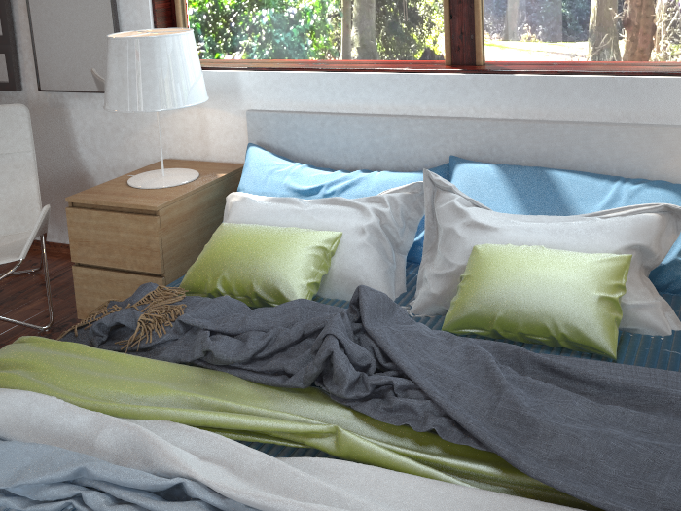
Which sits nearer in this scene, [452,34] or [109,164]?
[452,34]

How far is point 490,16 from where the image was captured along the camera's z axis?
3.06m

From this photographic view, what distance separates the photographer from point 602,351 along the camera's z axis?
7.36 ft

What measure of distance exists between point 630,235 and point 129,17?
232cm

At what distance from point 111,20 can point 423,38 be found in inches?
55.2

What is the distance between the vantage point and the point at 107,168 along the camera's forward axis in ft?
13.0

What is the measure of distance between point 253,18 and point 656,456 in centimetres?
249

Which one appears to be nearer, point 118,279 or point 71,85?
point 118,279

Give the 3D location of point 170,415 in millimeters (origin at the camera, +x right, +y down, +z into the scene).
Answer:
(-376, 343, 2008)

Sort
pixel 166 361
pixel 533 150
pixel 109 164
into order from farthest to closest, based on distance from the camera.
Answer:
pixel 109 164 → pixel 533 150 → pixel 166 361

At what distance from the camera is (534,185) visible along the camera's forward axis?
2.85m

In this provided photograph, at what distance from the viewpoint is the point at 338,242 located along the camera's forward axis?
9.06 ft

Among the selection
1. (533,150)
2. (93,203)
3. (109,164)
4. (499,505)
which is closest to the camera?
(499,505)

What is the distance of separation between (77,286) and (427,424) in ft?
6.33

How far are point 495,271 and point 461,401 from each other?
617mm

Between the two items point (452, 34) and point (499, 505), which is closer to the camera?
point (499, 505)

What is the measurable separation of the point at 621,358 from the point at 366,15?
1.69m

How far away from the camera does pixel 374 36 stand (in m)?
3.29

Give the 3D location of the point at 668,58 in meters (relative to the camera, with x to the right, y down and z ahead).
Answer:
(1.14, -0.67, 2.84)

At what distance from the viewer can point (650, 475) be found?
1.61m

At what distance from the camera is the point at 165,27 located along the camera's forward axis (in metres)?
3.65

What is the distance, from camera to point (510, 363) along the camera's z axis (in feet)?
6.67

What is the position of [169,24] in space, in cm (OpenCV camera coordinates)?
(-76, -101, 367)
